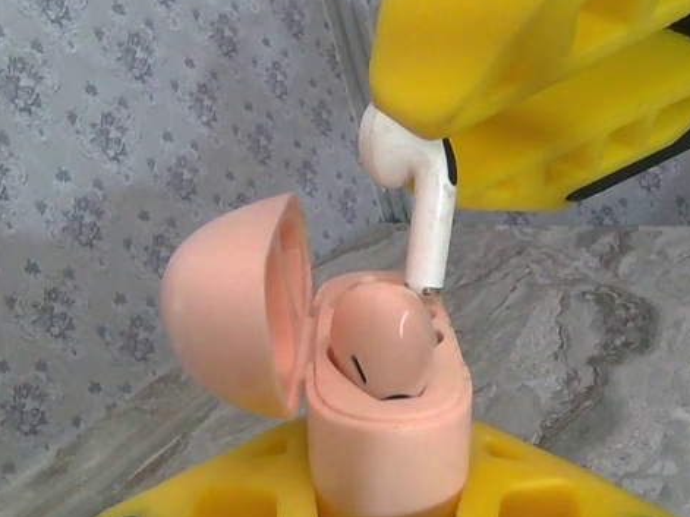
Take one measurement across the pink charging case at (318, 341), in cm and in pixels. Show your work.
Actual span: about 4.8 cm
Endpoints: (215, 220), (457, 503)
Span in pixels = sqrt((457 - 215)^2 + (503 - 220)^2) = 372 px
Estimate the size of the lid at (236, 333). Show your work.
Actual span: about 2.7 cm
Endpoints: (236, 211), (236, 404)
Span in pixels = 404 - 211 = 193 px
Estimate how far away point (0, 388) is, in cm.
48.6
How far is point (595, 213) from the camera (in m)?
0.713
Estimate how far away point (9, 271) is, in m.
0.490
